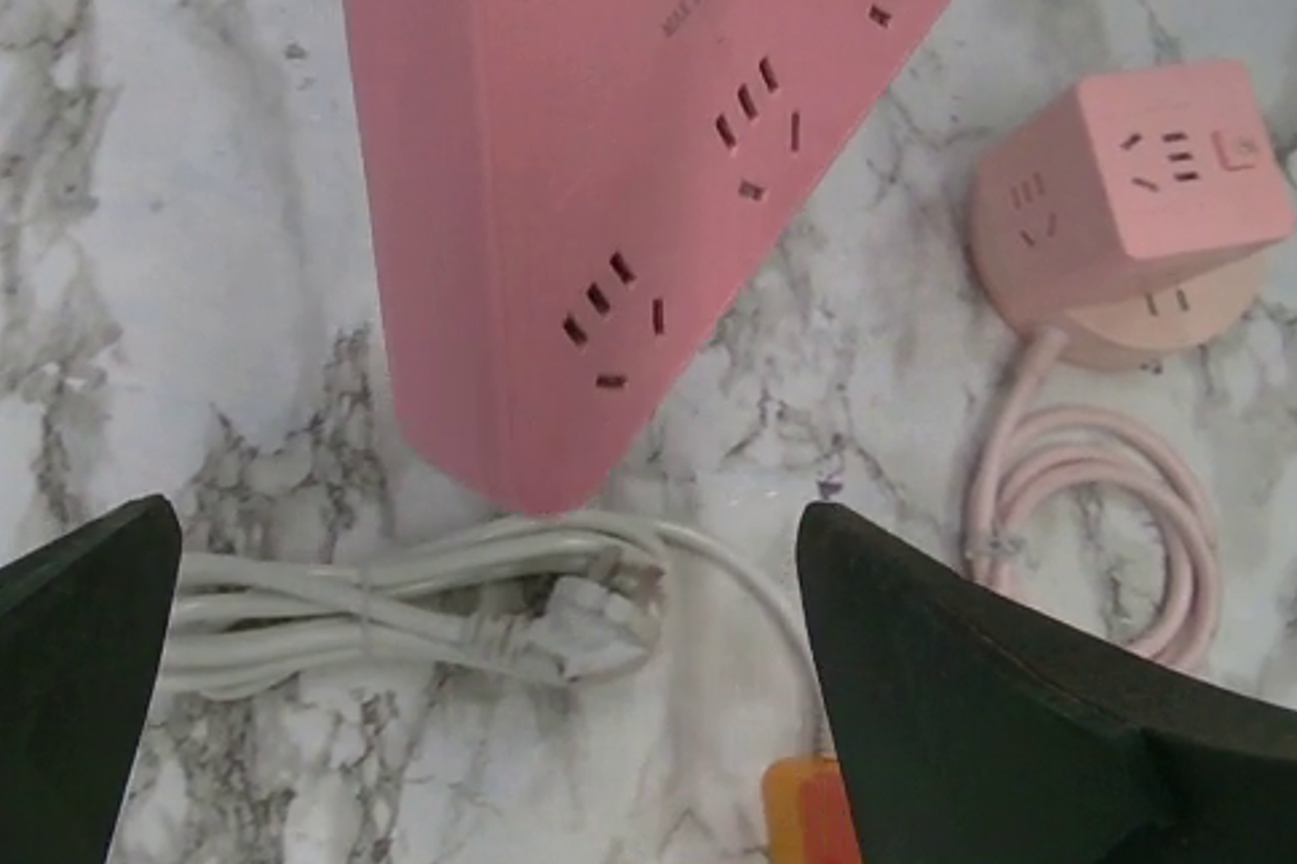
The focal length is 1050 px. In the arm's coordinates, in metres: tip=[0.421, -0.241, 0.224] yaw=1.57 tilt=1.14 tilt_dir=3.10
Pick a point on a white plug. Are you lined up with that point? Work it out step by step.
White plug: at (608, 613)
Spot straight below the gripper: (459, 609)
Offset right in the picture ≈ 0.042 m
Offset up in the picture ≈ -0.002 m
Picture right, in the arm's axes = (cos(yaw), sin(yaw)) = (cos(1.57), sin(1.57)) = (0.001, 1.000)
Picture up, in the arm's axes = (-sin(yaw), cos(yaw)) = (-1.000, 0.001)
Move = offset right · picture right + offset up · picture up = 0.042 · (0.001, 1.000) + (-0.002) · (-1.000, 0.001) = (0.002, 0.042) m
Target = tip + move = (0.421, -0.241) + (0.002, 0.042) = (0.423, -0.199) m
Length of the move = √(0.002² + 0.042²) = 0.042 m
Lined up (within 0.02 m)? 0.042 ≥ 0.02, so no
